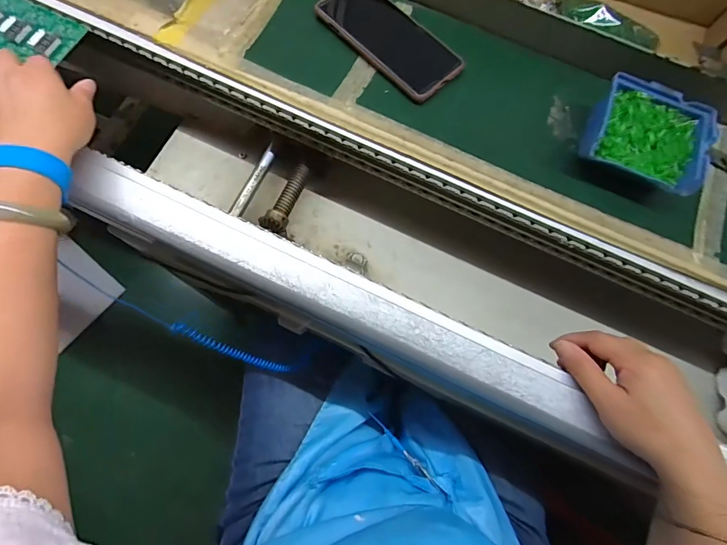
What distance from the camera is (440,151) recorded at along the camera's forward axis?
15.62 inches

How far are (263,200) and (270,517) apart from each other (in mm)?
354

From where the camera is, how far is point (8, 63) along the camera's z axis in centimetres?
32.6

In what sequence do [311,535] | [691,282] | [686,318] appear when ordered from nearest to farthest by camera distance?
[311,535] → [691,282] → [686,318]

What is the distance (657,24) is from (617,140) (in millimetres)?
378

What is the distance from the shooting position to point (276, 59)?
1.370 feet

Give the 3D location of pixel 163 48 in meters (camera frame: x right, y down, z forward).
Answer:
(-0.216, -0.242, 0.403)

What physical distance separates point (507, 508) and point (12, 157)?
582mm

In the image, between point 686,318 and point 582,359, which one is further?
point 686,318

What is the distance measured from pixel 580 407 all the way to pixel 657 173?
234 mm

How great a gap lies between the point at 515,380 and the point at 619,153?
23.9cm

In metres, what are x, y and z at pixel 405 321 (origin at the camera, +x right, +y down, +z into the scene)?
(0.036, 0.042, 0.355)

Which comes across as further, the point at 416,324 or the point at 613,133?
the point at 613,133

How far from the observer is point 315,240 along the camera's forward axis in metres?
0.491

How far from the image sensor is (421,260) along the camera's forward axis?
1.629 ft

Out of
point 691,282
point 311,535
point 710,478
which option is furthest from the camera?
point 691,282

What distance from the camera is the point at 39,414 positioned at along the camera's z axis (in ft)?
0.813

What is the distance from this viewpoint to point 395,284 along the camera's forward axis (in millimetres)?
499

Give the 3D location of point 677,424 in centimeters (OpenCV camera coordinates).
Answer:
(23.0, 11.1, 31.8)

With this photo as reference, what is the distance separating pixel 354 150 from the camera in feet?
1.366

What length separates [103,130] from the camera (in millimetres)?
1074

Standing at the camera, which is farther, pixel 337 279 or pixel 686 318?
pixel 686 318

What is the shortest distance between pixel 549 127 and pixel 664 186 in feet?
0.392
